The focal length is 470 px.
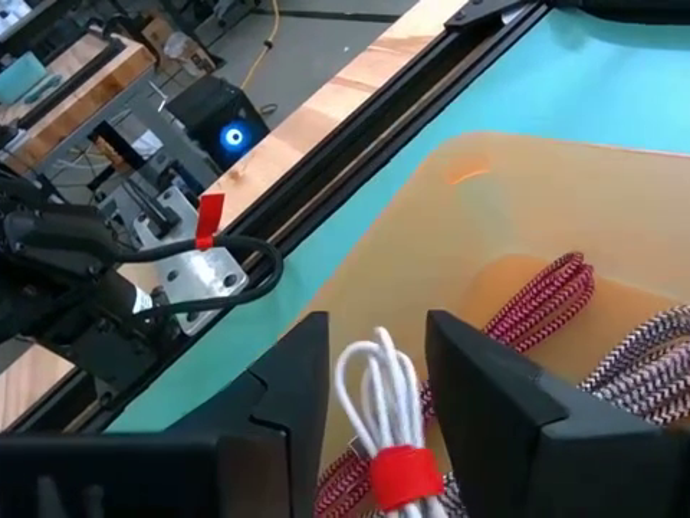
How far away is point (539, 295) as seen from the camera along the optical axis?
0.607 feet

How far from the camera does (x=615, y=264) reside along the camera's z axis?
17.7cm

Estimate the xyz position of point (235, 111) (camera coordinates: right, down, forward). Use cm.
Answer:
(-40.3, -54.1, 170.8)

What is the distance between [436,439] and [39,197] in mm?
221

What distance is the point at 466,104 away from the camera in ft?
0.955

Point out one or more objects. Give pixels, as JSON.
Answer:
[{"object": "white cable", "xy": [381, 396]}, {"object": "grey braided cable", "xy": [657, 353]}, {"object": "dark red cable", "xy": [541, 300]}]

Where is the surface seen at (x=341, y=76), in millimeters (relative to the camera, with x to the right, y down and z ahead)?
(-3, -164, 419)

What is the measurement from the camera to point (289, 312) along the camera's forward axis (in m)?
0.256

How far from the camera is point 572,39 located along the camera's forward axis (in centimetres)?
28.4

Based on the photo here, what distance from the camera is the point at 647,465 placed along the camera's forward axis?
0.138ft

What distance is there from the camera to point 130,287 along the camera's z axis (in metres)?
0.277

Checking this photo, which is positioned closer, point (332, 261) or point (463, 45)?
point (332, 261)

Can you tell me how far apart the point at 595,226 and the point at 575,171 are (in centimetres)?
2.5

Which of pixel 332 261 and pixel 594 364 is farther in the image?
pixel 332 261

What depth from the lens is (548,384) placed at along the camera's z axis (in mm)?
70

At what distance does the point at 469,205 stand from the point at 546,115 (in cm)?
10.6

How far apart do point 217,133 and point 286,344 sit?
5.748ft

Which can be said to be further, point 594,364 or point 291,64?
point 291,64
